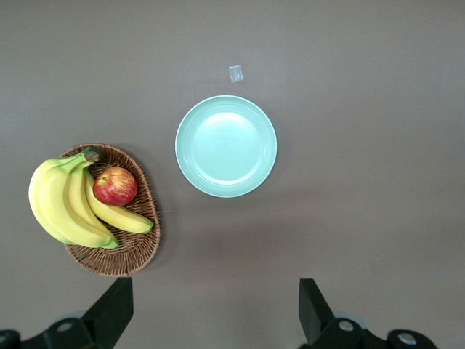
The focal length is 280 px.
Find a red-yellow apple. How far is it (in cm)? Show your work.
Pixel: (115, 185)
Endpoints: (97, 177), (134, 196)
Apparent size = √((134 - 97)² + (196 - 177)²) = 42 px
Actual size ≈ 7.6 cm
Distance = focal length × actual size / apparent size = 280 × 7.6 / 42 = 50.7 cm
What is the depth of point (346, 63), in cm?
54.0
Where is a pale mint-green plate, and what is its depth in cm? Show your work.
Pixel: (227, 145)
Endpoints: (225, 95), (225, 197)
Apparent size = 197 - 95 = 102 px
Actual size ≈ 19.8 cm
Distance = focal length × actual size / apparent size = 280 × 19.8 / 102 = 54.4 cm
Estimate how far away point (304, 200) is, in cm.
58.4
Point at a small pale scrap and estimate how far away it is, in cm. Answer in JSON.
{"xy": [236, 75], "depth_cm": 54.8}
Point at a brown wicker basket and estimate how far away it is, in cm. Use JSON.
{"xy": [136, 250], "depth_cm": 60.3}
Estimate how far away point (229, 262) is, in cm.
60.9
